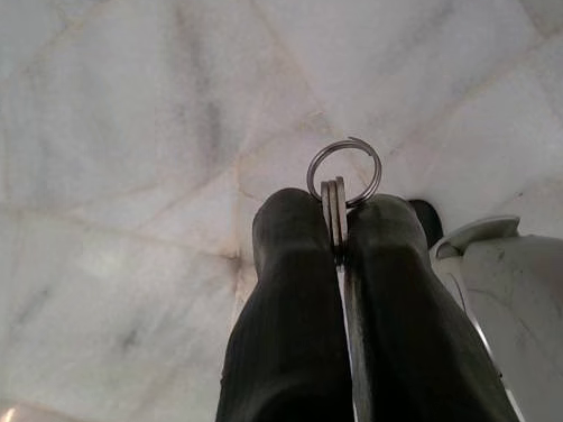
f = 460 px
the pale marble floor located at (107, 99) distance from viewpoint	687 mm
pixel (12, 260) → pixel (74, 367) length	199 mm
pixel (12, 260) camera depth	751 mm
the pale marble floor located at (107, 99)–pixel (5, 258) distance	316 mm
viewer distance to pixel (208, 208)	670 mm
direct distance pixel (36, 53)–pixel (399, 126)	562 mm
line length pixel (471, 162) to pixel (208, 208)	375 mm
